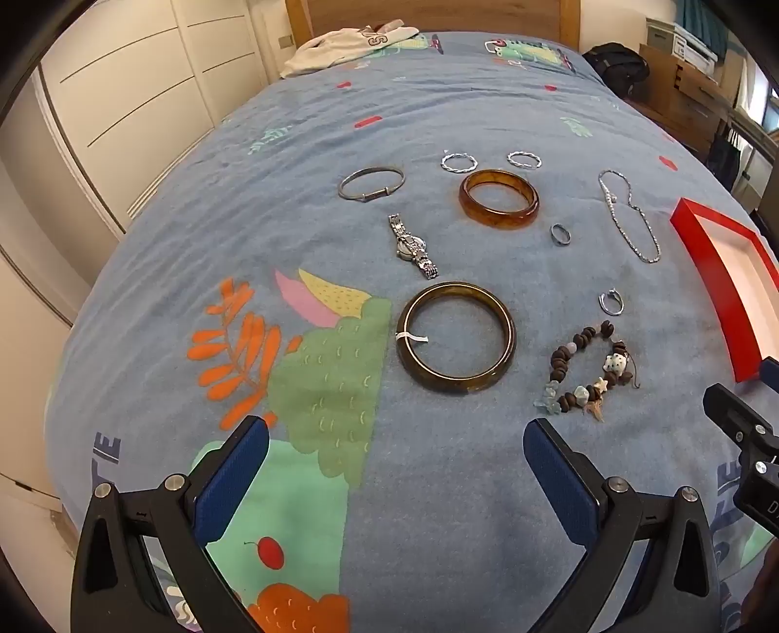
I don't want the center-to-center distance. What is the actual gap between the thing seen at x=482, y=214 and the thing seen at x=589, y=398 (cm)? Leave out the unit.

10.4

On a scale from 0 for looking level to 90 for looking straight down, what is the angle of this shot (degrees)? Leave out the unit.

57

